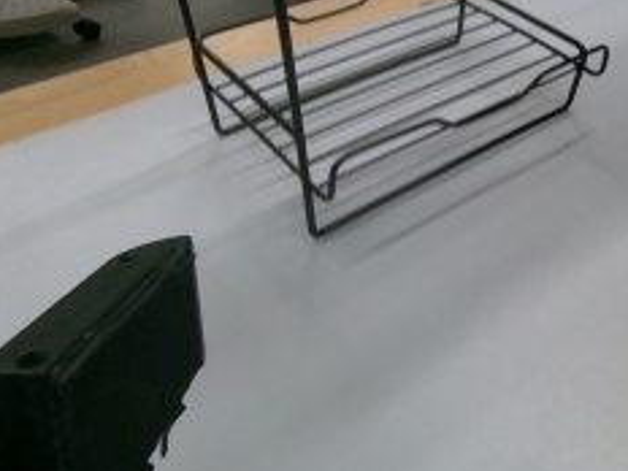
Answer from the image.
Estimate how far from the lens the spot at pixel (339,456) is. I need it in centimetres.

22.2 centimetres

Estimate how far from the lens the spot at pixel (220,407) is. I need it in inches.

9.5 inches

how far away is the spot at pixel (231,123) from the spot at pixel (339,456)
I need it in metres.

0.222 metres

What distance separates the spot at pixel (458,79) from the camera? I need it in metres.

0.394 metres

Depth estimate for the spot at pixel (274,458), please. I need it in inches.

8.8 inches

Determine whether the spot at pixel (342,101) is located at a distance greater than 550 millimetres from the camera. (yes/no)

No

